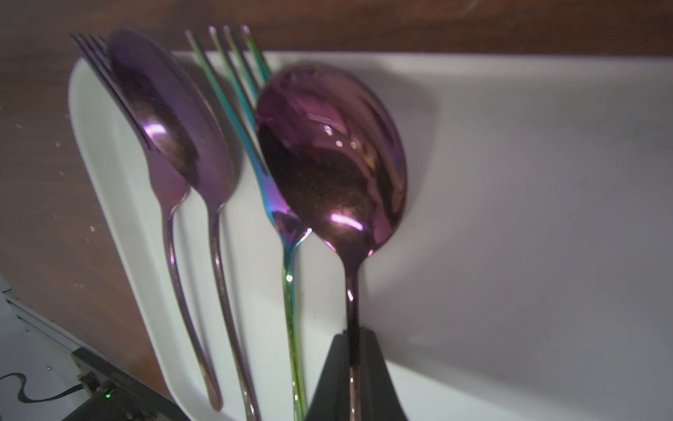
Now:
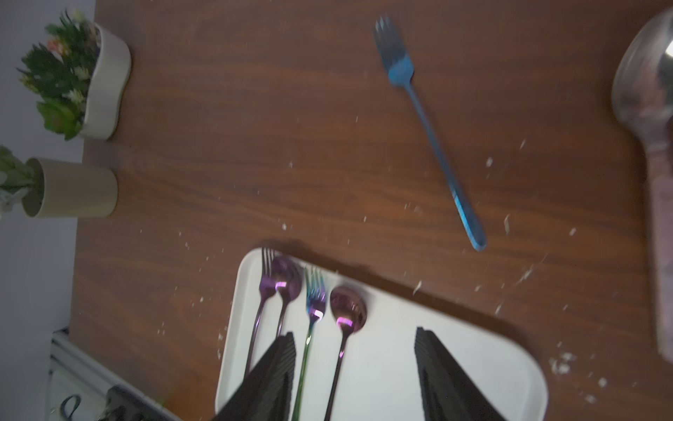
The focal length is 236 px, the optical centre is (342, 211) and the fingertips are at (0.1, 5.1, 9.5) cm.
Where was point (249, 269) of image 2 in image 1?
[113, 141]
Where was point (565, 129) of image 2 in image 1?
out of view
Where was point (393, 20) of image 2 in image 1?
out of view
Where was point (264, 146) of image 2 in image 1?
out of view
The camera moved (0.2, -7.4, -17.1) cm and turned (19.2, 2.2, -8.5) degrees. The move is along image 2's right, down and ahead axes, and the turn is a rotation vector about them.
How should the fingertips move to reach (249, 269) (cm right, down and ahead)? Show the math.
Match in image 1: (113, 141)
Lens distortion: small
With the camera's turn undone = (113, 141) rotated by (-19.2, -2.2, 8.5) degrees = (117, 188)
Disparity in x = 117 - 249 = -132 px
Pixels from centre = 117 - 342 = -225 px
Depth = (focal length * move right - pixels from centre * move ahead) / disparity = (236 * 0.2 - (-225) * (-17.1)) / (-132) = (47.2 - 3847.5) / (-132) = -3800.3 / (-132) = 28.8 cm
Right of the camera ~ -11.4 cm
Down from the camera ~ 6.6 cm
From the fingertips = (right, down, depth) - fingertips = (-11.4, 6.6, 28.8) - (0.1, 5.1, 9.5) = (-11.5, 1.5, 19.3) cm
Between the fingers? no
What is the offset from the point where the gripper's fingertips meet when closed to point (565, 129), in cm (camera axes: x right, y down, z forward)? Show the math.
Match in image 1: out of view, so can't triangulate
Depth ~ 17.7 cm
Right of the camera ~ 16.7 cm
Down from the camera ~ -5.8 cm
From the fingertips = (right, down, depth) - fingertips = (16.7, -5.8, 17.7) - (0.1, 5.1, 9.5) = (16.6, -10.9, 8.2) cm
Between the fingers? no
